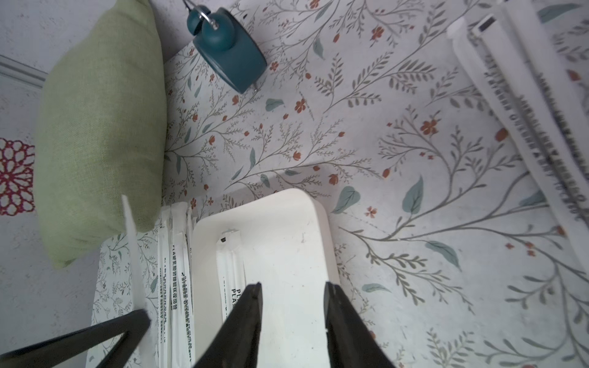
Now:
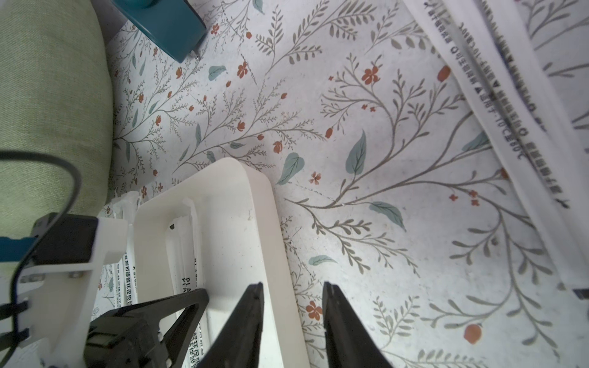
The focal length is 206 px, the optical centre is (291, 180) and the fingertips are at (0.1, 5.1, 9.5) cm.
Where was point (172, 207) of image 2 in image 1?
[227, 222]
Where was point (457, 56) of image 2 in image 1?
[516, 123]
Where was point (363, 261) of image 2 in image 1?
[417, 293]
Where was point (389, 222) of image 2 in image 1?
[445, 261]
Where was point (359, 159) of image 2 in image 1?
[416, 200]
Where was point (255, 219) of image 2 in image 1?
[318, 244]
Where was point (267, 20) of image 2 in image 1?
[327, 65]
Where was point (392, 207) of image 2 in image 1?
[448, 248]
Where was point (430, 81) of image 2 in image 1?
[488, 140]
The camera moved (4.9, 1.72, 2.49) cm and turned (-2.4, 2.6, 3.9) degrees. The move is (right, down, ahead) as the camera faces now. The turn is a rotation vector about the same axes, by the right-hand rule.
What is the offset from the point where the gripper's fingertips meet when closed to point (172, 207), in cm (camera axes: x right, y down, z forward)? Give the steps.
Same point in image 1: (227, 222)
Lens distortion: small
Corrected for the turn = (227, 222) rotated by (2.4, -2.6, -3.9) degrees = (220, 218)
Parallax in x = 220 − 172 = 48 px
Pixels from centre = 220 − 291 = -71 px
Depth = (focal length × move right − pixels from centre × move ahead) ÷ parallax = (206 × 4.9 − (-71) × 2.49) ÷ 48 = (1009.4 − (-176.79)) ÷ 48 = 1186.19 ÷ 48 = 24.7 cm
Right of the camera ≈ -14.3 cm
Down from the camera ≈ 3.0 cm
From the fingertips = (right, down, depth) − fingertips = (-14.3, 3.0, 24.7) − (0.1, 5.1, 9.5) = (-14.4, -2.1, 15.2) cm
Between the fingers? no
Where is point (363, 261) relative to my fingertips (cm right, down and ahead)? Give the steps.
Same point in image 1: (417, 293)
Lens distortion: small
Corrected for the turn = (417, 293) rotated by (2.4, -2.6, -3.9) degrees = (409, 271)
Parallax in x = 409 − 363 = 46 px
Pixels from centre = 409 − 291 = 118 px
Depth = (focal length × move right − pixels from centre × move ahead) ÷ parallax = (206 × 4.9 − 118 × 2.49) ÷ 46 = (1009.4 − 293.82) ÷ 46 = 715.58 ÷ 46 = 15.6 cm
Right of the camera ≈ 5.4 cm
Down from the camera ≈ 5.7 cm
From the fingertips = (right, down, depth) − fingertips = (5.4, 5.7, 15.6) − (0.1, 5.1, 9.5) = (5.3, 0.6, 6.1) cm
Between the fingers? no
